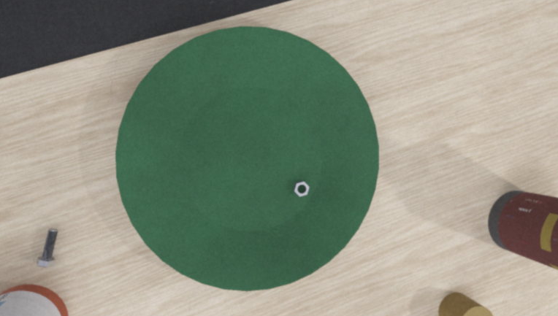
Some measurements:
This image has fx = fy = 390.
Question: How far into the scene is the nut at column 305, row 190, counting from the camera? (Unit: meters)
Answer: 0.375

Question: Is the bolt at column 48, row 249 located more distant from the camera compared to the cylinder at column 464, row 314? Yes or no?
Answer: No.

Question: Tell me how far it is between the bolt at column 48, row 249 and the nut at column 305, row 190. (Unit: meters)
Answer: 0.232

